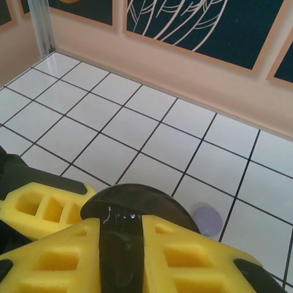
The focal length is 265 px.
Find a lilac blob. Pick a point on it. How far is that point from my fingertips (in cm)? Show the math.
Where the fingertips would meet: pixel (121, 232), depth ≈ 9.3 cm
Lilac blob: pixel (209, 220), depth ≈ 44.0 cm
Ahead = object depth − fingertip depth = 44.0 − 9.3 = 34.7 cm
Right of the fingertips ≈ 15.4 cm
Down from the fingertips ≈ 10.8 cm
Distance = √(ahead² + right² + down²) = √(34.7² + 15.4² + 10.8²) = 39.5 cm
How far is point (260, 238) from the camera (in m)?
0.429
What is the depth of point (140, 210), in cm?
9.5
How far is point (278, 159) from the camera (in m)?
0.536
